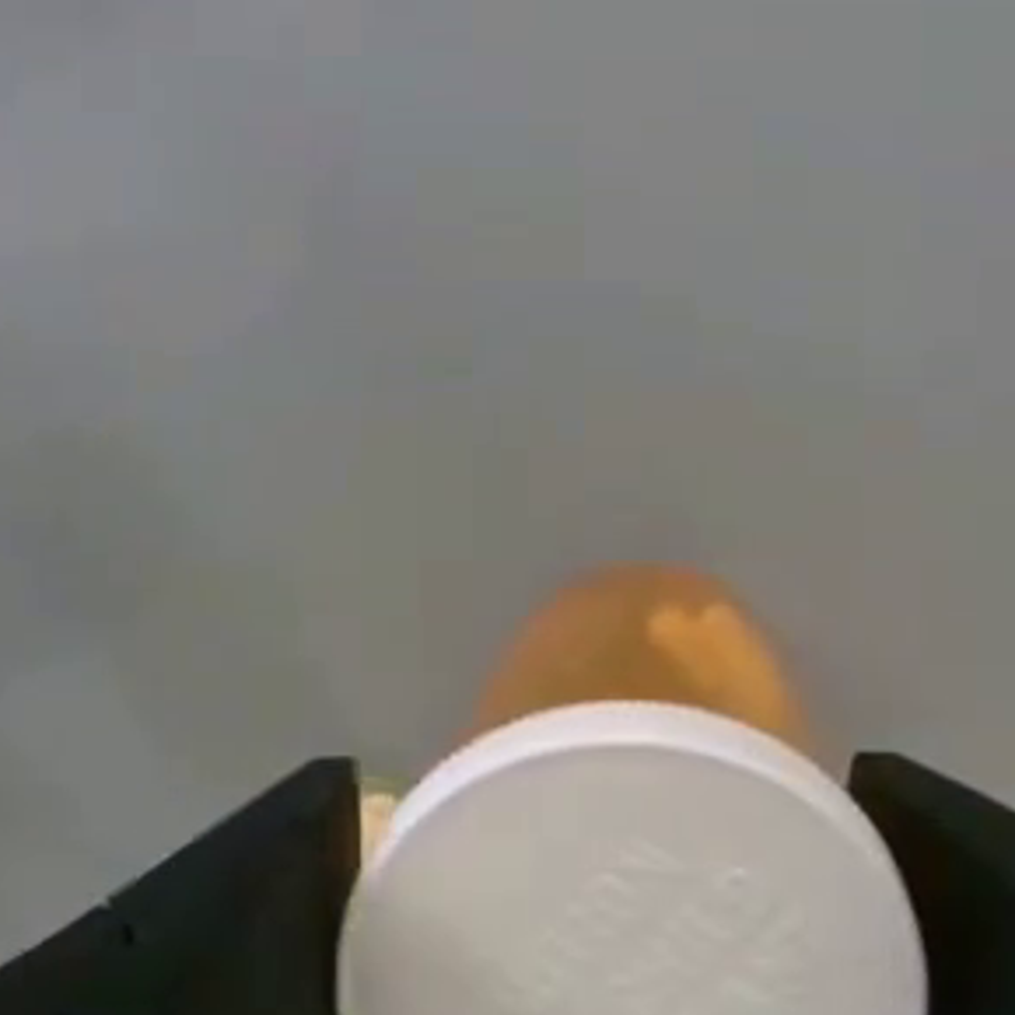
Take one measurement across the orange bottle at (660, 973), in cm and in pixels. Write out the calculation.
Actual size ~ 4.2 cm
Opposite edges: (341, 973), (925, 973)
Apparent size = 925 - 341 = 584 px
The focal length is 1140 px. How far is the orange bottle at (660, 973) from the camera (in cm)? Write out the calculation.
Depth = focal length * actual size / apparent size = 1140 * 4.2 / 584 = 8.2 cm
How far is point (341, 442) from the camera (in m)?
0.14
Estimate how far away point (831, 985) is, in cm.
8.2
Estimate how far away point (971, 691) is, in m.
0.15
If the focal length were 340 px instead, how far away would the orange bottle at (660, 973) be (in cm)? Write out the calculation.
Depth = focal length * actual size / apparent size = 340 * 4.2 / 584 = 2.4 cm
